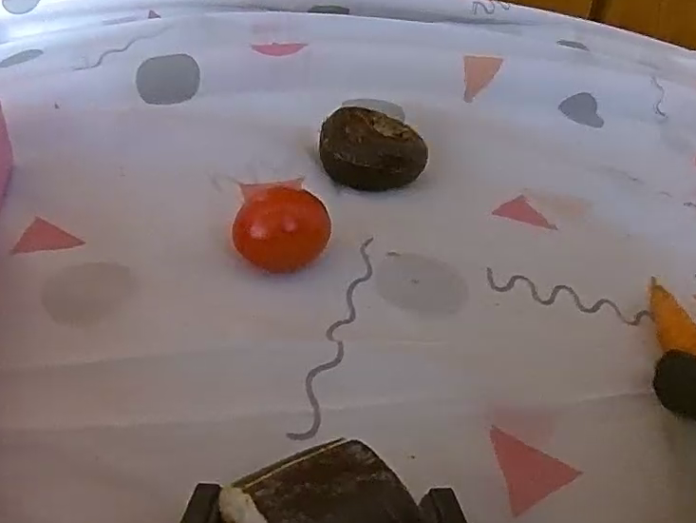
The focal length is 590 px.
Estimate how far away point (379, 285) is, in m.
0.19
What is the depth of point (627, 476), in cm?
14.3
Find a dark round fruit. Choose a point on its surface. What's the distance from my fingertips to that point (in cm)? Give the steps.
Where the fingertips would meet: pixel (321, 497), depth ~ 13.1 cm
Dark round fruit: pixel (371, 149), depth ~ 21.6 cm
Forward = object depth - fingertip depth = 21.6 - 13.1 = 8.5 cm
Right of the fingertips ~ 1.9 cm
Down from the fingertips ~ -11.0 cm
Straight-line distance = sqrt(forward**2 + right**2 + down**2) = sqrt(8.5**2 + 1.9**2 + (-11.0)**2) = 14.0 cm
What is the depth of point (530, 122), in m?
0.29
